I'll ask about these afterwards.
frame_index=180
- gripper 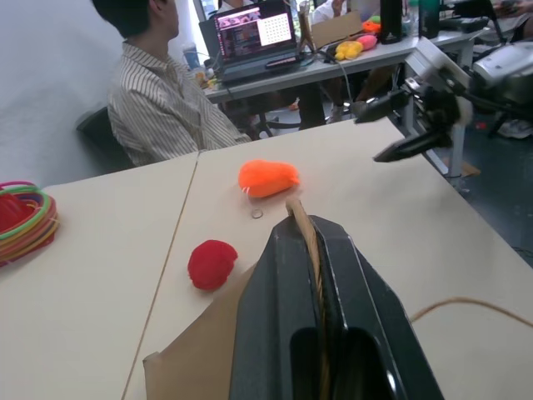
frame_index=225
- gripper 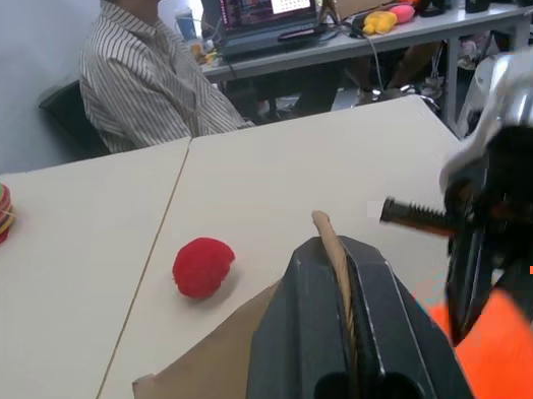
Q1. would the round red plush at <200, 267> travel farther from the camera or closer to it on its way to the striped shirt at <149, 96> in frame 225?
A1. farther

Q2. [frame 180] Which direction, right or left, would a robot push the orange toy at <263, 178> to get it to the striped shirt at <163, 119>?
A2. left

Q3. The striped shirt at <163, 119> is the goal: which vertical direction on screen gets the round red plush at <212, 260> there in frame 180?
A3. up

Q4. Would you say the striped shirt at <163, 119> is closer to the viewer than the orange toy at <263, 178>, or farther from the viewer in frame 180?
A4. farther

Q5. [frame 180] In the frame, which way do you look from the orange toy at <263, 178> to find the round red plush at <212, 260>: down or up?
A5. down

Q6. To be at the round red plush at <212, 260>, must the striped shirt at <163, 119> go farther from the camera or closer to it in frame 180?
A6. closer

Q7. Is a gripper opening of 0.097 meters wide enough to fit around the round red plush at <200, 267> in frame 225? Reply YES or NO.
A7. YES

